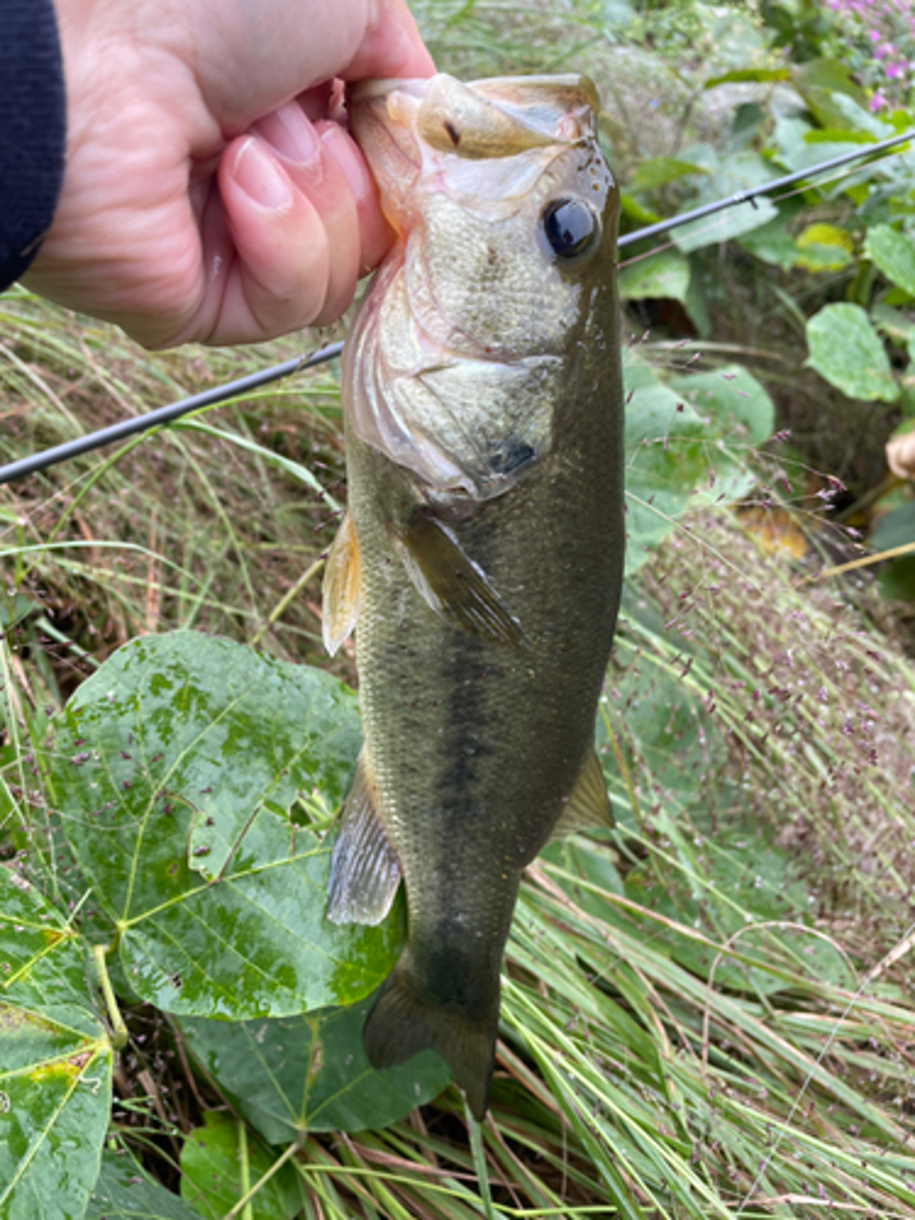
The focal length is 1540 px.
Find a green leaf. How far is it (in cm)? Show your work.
Location: (225, 774)
Endpoints: (147, 638), (284, 1013)
Apparent size = √((284 − 147)² + (1013 − 638)²) = 399 px
True size ≈ 12.0 cm
Distance = focal length × true size / apparent size = 1540 × 12.0 / 399 = 46.3 cm
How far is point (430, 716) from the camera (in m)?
0.45
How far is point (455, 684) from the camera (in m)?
0.45
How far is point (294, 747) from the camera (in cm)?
48.1
